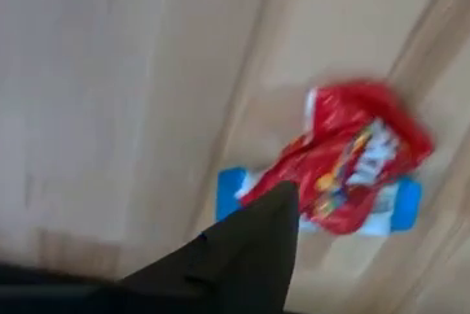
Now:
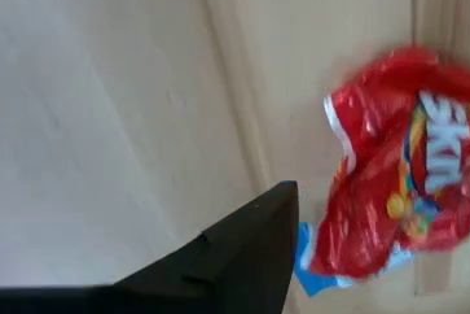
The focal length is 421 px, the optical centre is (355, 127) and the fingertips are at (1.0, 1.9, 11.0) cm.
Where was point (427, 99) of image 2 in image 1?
[378, 123]
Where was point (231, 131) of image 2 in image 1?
[232, 77]
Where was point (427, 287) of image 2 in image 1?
[303, 260]
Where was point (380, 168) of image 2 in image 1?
[325, 152]
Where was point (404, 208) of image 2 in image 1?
[327, 188]
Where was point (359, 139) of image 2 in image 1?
[320, 127]
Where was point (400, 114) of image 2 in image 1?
[355, 124]
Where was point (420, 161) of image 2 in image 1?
[353, 161]
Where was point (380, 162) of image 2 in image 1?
[327, 149]
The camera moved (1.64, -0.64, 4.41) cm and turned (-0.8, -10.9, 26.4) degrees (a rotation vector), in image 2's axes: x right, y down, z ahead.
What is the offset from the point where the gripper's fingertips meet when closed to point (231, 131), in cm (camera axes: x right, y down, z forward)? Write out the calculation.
Match in image 1: (232, 77)
Lens distortion: small
With the camera's turn undone = (232, 77) rotated by (0.8, 10.9, -26.4) degrees = (302, 113)
Parallax in x = 302 - 231 = 71 px
Pixels from centre = 302 - 355 = -53 px
Depth = (focal length × move right - pixels from centre × move ahead) / parallax = (421 × 1.64 - (-53) × 4.41) / 71 = (690.44 - (-233.73)) / 71 = 924.17 / 71 = 13.0 cm
Right of the camera = (x - centre x) × depth / focal length = (231 - 355) × 13.0 / 421 = -3.8 cm
Down from the camera = (y - centre y) × depth / focal length = (131 - 127) × 13.0 / 421 = 0.1 cm
From the fingertips = (right, down, depth) - fingertips = (-3.8, 0.1, 13.0) - (1.0, 1.9, 11.0) = (-4.8, -1.8, 2.0) cm
Between the fingers? no
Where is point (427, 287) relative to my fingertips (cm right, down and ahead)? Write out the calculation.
Match in image 1: (303, 260)
Lens distortion: small
With the camera's turn undone = (303, 260) rotated by (0.8, 10.9, -26.4) degrees = (444, 246)
Parallax in y = 246 - 287 = -41 px
Pixels from centre = 246 - 127 = 119 px
Depth = (focal length × move down - pixels from centre × move ahead) / parallax = (421 × (-0.64) - 119 × 4.41) / (-41) = (-269.44 - 524.79) / (-41) = -794.23 / (-41) = 19.4 cm
Right of the camera = (x - centre x) × depth / focal length = (427 - 355) × 19.4 / 421 = 3.3 cm
Down from the camera = (y - centre y) × depth / focal length = (287 - 127) × 19.4 / 421 = 7.4 cm
From the fingertips = (right, down, depth) - fingertips = (3.3, 7.4, 19.4) - (1.0, 1.9, 11.0) = (2.3, 5.5, 8.4) cm
Between the fingers? no
